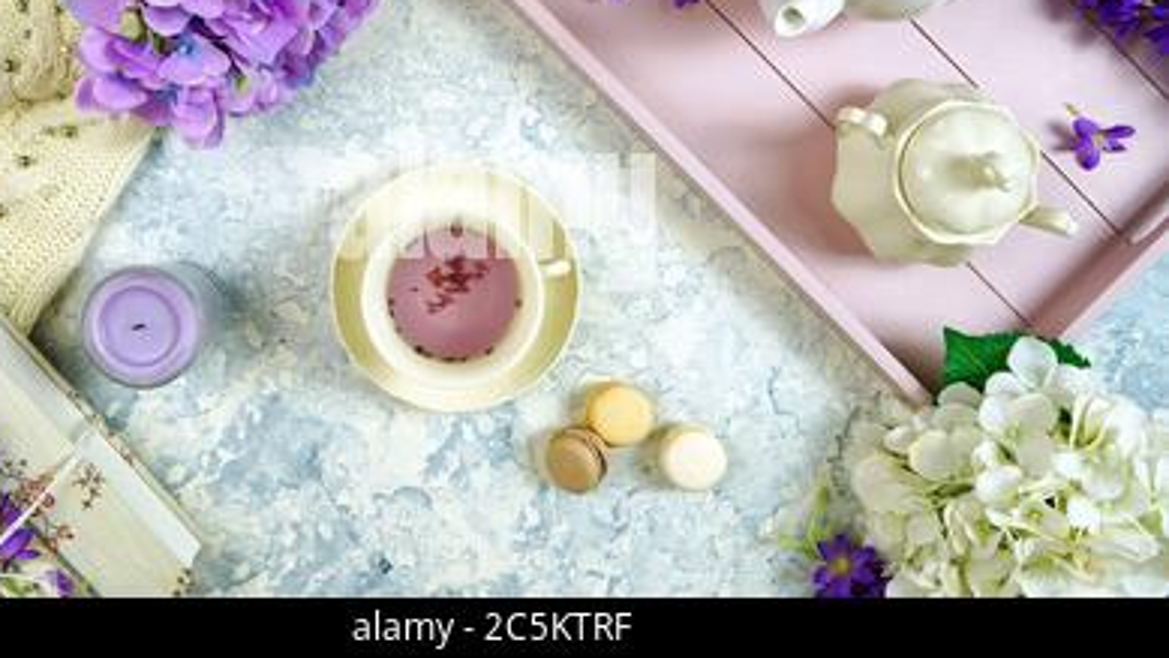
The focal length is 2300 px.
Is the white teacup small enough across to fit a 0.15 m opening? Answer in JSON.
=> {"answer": true}
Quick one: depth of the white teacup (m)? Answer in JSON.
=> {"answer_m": 1.26}
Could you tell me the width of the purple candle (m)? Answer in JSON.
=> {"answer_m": 0.08}
